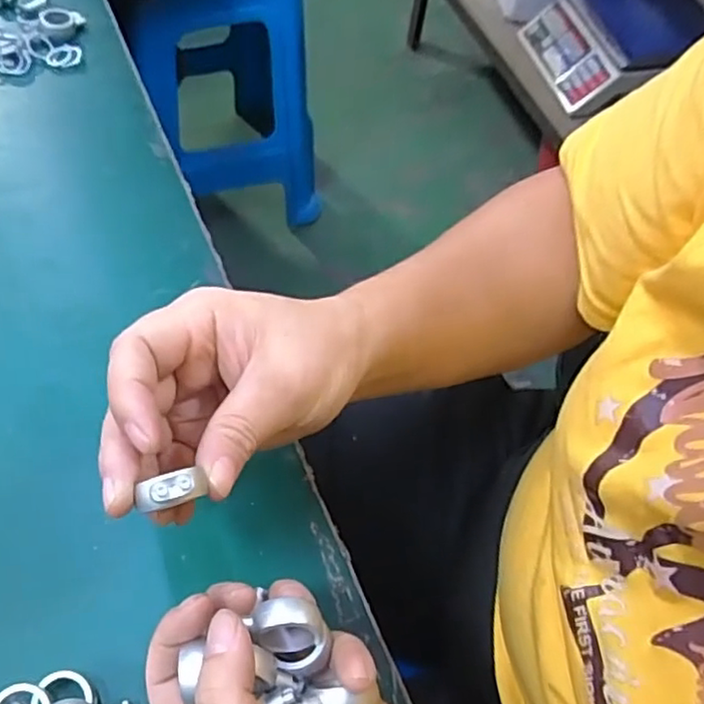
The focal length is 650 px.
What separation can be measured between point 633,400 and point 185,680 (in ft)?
0.640

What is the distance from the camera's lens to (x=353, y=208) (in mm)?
1569

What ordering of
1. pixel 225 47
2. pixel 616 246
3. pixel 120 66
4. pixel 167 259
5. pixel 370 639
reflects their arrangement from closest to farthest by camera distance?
pixel 370 639 → pixel 616 246 → pixel 167 259 → pixel 120 66 → pixel 225 47

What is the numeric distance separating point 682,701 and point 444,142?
1.634 meters

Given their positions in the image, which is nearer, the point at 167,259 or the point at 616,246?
the point at 616,246

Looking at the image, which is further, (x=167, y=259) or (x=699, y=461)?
(x=167, y=259)

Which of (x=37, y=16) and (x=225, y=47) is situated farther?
(x=225, y=47)

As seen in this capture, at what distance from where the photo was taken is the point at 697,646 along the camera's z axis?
0.215 metres

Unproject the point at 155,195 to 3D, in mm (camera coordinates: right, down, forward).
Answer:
(-135, -100, 445)

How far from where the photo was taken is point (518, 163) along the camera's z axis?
1822 millimetres

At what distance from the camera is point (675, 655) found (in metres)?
0.218

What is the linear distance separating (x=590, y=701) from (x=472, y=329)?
0.561ft

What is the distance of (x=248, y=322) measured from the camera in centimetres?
25.3

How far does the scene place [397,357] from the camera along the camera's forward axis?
306 mm

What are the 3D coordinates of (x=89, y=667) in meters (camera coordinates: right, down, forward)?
(-0.112, 0.135, 0.243)

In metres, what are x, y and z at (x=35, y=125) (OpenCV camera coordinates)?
(-0.232, -0.160, 0.478)

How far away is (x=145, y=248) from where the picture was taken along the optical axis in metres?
0.419

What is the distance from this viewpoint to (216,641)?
0.642 feet

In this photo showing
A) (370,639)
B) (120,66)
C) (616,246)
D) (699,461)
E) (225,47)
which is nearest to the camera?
(699,461)

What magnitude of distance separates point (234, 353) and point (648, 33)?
140.1 cm

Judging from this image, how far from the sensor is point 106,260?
1.333 ft

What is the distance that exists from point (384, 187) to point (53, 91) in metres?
1.173

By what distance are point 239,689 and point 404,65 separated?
5.962 ft
